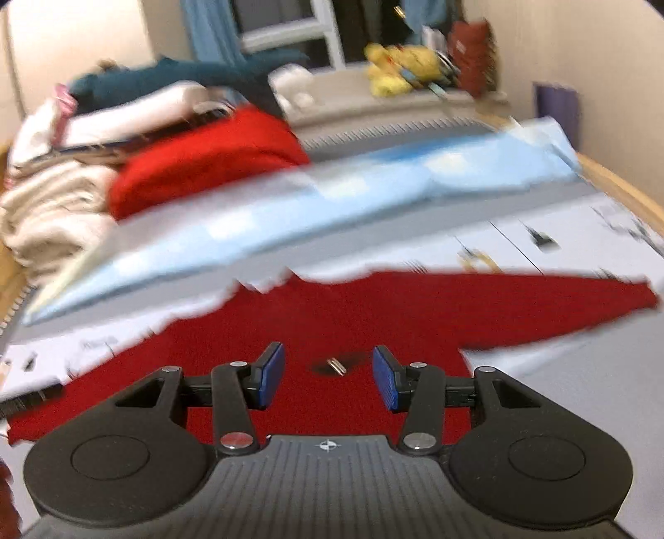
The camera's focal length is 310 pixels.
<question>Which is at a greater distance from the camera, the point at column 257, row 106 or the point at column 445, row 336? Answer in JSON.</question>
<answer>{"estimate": "point at column 257, row 106"}</answer>
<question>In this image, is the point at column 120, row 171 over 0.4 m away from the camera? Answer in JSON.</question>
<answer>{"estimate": true}</answer>
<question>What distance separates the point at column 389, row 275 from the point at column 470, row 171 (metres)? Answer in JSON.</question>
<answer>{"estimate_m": 0.421}</answer>
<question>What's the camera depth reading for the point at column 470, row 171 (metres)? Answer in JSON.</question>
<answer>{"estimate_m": 0.687}</answer>
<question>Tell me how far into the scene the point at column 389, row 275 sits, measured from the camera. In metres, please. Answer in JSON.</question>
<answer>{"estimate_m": 0.479}</answer>
